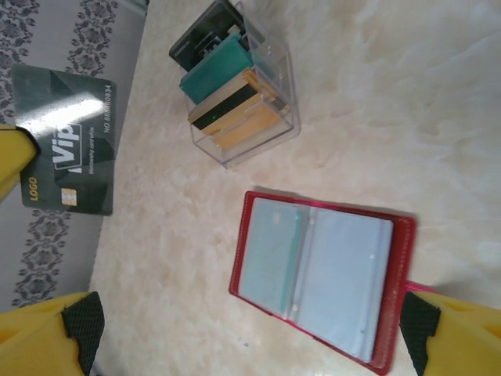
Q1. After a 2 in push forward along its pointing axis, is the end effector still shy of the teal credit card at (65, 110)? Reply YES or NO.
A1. YES

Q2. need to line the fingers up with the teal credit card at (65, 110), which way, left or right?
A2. Left, I think.

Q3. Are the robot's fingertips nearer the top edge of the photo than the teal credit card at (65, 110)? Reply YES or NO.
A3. NO.

